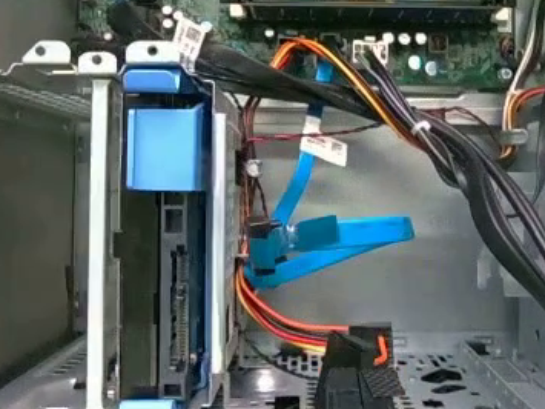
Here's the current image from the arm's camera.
- distance to the surface at (435, 149) minus distance to the surface at (114, 232): 6.7 centimeters
- distance to the surface at (530, 357) minus distance to the surface at (229, 335): 7.0 centimeters
- the surface at (349, 33) depth estimate: 32.6 centimeters
- lens-to-surface at (66, 11) distance: 31.9 centimeters
